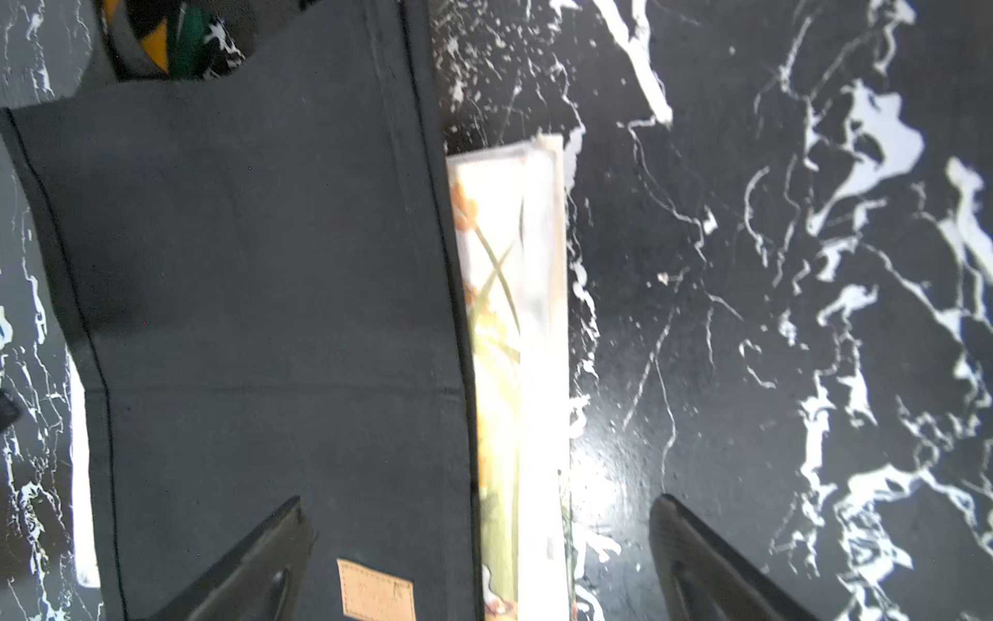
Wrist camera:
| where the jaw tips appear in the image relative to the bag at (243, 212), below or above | below |
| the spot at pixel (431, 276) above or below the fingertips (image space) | above |
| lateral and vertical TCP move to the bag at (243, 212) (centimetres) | left by 12.8 / up by 5.1 |
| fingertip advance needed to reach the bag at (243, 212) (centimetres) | 12.3 |
